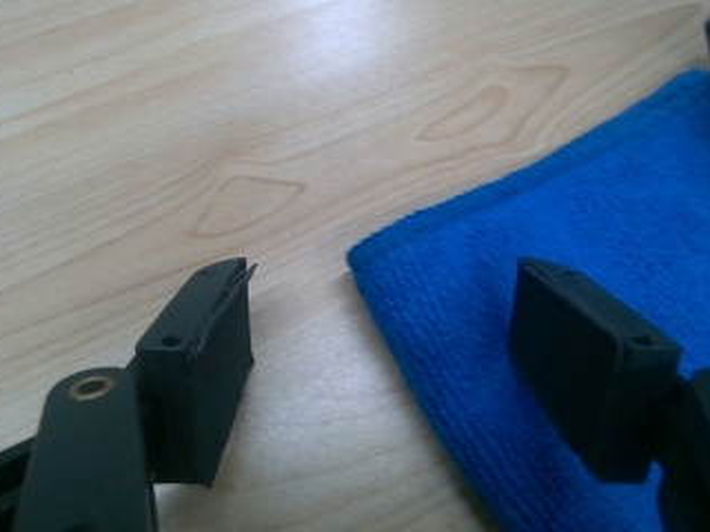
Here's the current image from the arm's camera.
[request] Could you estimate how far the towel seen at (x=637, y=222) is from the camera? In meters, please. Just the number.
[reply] 0.114
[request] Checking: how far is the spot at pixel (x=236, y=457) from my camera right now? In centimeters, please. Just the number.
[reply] 9.6
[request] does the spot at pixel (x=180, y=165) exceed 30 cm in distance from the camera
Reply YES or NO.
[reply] NO
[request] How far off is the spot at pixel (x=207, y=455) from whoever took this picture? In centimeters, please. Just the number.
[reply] 6.8
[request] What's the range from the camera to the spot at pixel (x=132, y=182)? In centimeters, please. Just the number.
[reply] 12.2
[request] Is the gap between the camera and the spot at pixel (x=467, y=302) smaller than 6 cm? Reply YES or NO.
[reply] NO
